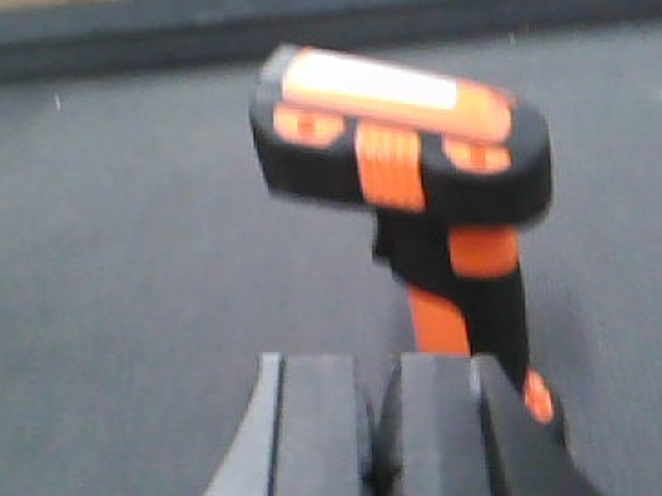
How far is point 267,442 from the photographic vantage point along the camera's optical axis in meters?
0.100

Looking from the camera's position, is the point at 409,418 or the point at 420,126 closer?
the point at 409,418

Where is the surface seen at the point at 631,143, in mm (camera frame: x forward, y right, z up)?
(617, 209, 73)

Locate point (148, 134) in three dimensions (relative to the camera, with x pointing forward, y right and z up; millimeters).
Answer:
(782, -157, 98)

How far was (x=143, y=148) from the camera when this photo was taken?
75.8 cm

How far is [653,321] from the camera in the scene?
0.457 meters

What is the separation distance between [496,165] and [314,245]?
0.969 ft

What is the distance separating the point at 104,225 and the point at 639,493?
1.375 ft

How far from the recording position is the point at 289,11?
0.871 meters

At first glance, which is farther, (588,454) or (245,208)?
(245,208)

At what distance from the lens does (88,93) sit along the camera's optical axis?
895 mm

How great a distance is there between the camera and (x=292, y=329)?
1.672 feet

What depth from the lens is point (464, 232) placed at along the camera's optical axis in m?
0.323

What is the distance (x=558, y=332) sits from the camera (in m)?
0.463

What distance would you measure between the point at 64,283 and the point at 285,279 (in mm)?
150

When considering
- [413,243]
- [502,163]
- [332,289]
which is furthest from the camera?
[332,289]

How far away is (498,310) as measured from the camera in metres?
0.342

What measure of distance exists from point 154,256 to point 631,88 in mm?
383

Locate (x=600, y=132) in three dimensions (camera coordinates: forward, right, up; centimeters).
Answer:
(63.7, 19.4, 8.3)

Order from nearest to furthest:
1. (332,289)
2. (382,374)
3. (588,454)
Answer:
(588,454) → (382,374) → (332,289)

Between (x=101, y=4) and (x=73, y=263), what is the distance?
379mm

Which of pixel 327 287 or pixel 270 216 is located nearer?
pixel 327 287
